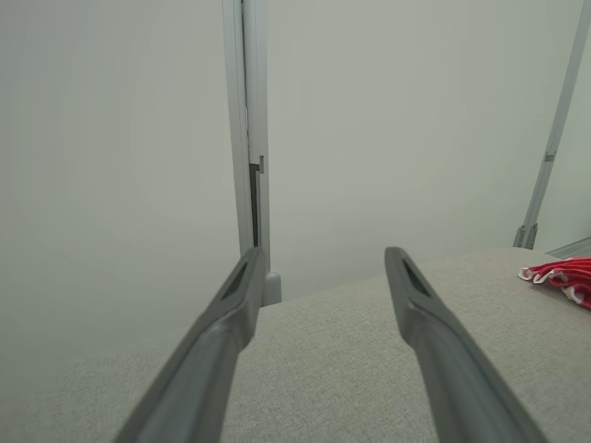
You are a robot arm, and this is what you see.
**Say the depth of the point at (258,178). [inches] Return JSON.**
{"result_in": 24.9}

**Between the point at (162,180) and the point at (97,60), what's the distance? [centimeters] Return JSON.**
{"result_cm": 19.7}

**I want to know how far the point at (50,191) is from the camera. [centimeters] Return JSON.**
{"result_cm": 51.1}

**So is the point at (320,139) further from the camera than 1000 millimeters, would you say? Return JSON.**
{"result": false}

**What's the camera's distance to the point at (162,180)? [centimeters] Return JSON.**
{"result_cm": 56.7}

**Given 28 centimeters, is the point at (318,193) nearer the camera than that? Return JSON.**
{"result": false}

